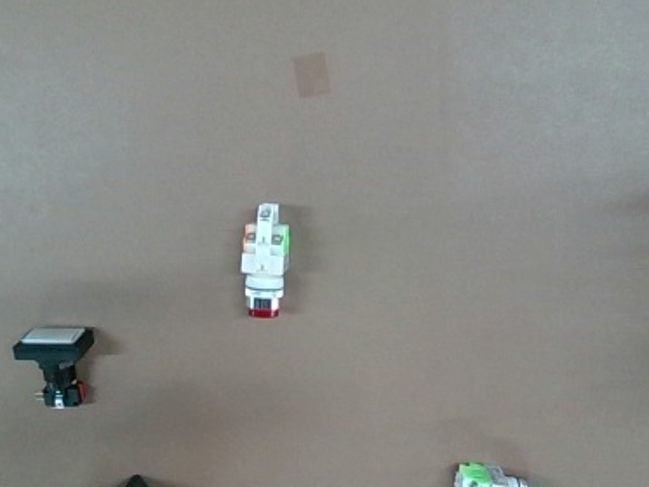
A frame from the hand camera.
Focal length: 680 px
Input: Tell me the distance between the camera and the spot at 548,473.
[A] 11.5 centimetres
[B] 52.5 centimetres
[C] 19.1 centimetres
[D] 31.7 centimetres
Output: [B]
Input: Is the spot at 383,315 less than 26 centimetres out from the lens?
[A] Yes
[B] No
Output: [B]
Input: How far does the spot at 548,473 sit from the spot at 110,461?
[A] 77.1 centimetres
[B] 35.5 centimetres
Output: [B]
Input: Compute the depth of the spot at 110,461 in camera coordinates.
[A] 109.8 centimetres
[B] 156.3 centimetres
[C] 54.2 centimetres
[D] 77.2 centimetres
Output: [C]
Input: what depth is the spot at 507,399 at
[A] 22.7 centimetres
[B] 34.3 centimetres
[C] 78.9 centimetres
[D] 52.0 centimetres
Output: [D]
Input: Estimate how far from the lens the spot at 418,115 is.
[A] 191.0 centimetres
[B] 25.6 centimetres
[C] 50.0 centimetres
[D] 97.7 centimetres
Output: [C]
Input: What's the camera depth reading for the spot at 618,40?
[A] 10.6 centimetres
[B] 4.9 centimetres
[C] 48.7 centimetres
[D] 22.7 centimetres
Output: [C]
